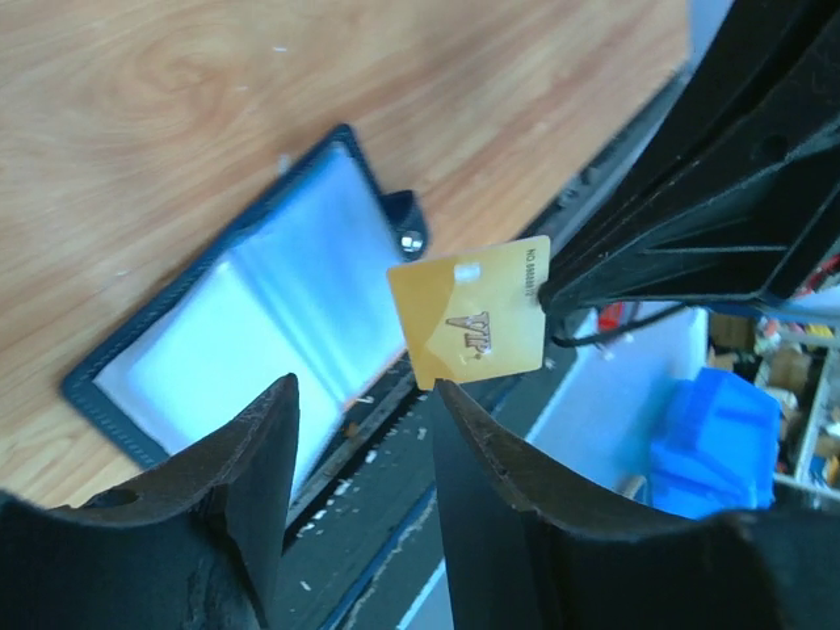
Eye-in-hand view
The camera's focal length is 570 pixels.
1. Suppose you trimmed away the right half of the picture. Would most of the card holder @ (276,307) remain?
Yes.
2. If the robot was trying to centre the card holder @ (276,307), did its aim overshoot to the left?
No.
